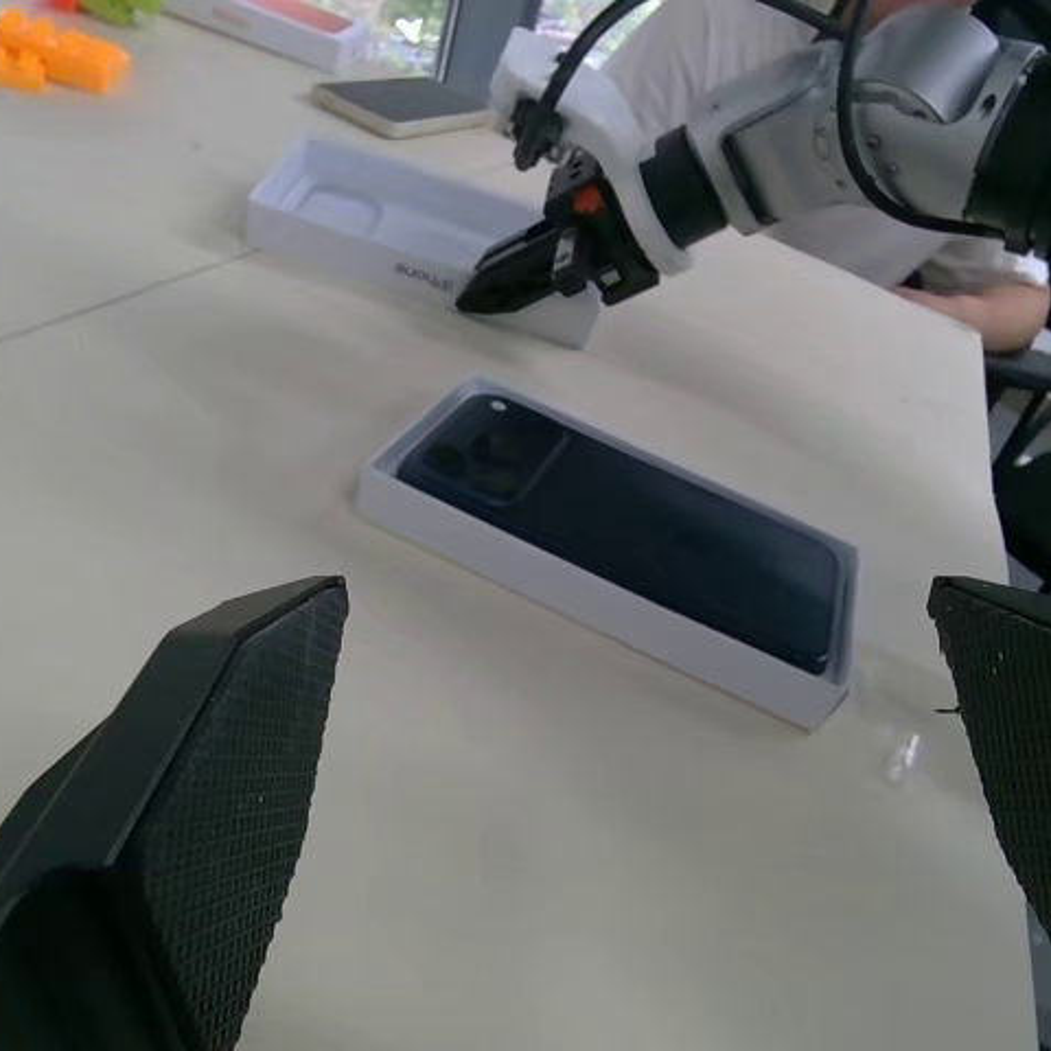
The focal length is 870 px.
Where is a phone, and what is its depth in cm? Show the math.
Location: (579, 498)
Opposite edges: (431, 433), (839, 616)
Size in the image = √((839 − 431)² + (616 − 433)²) = 447 px
Actual size ≈ 15.4 cm
Depth = focal length × actual size / size in the image = 870 × 15.4 / 447 = 30.0 cm
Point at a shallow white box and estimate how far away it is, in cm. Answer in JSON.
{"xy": [414, 220], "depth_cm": 45.9}
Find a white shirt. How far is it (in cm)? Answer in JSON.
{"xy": [697, 44], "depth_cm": 84.6}
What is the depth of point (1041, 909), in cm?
8.0
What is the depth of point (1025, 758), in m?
0.083
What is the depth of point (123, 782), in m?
0.062
